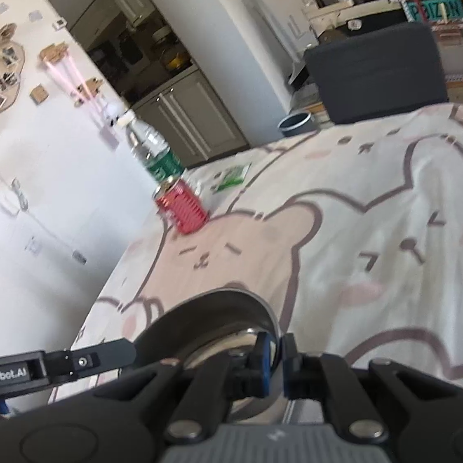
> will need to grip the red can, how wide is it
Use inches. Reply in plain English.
Approximately 2.0 inches.
